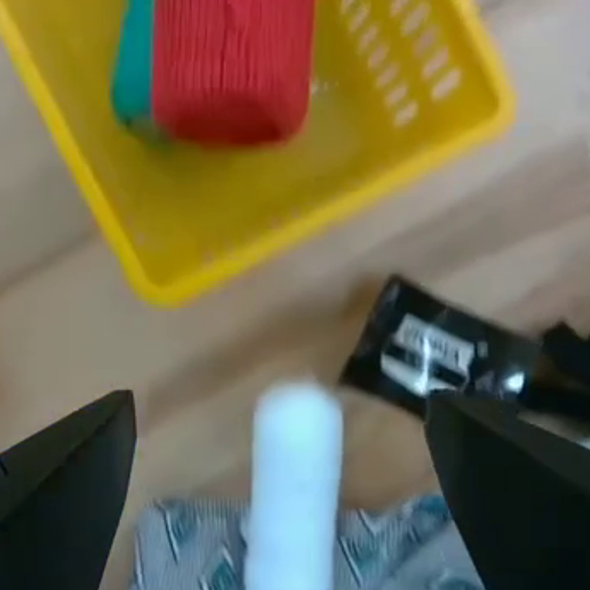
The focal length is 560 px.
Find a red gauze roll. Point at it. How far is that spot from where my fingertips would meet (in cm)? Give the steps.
Where the fingertips would meet: pixel (285, 410), depth ≈ 11.0 cm
Red gauze roll: pixel (231, 43), depth ≈ 12.2 cm
Ahead = object depth − fingertip depth = 12.2 − 11.0 = 1.2 cm
Right of the fingertips ≈ -1.1 cm
Down from the fingertips ≈ -7.9 cm
Distance = √(ahead² + right² + down²) = √(1.2² + (-1.1)² + (-7.9)²) = 8.1 cm
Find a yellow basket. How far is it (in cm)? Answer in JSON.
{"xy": [200, 211], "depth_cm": 19.8}
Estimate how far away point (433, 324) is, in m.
0.202
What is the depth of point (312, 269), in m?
0.203
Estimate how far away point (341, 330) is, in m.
0.206
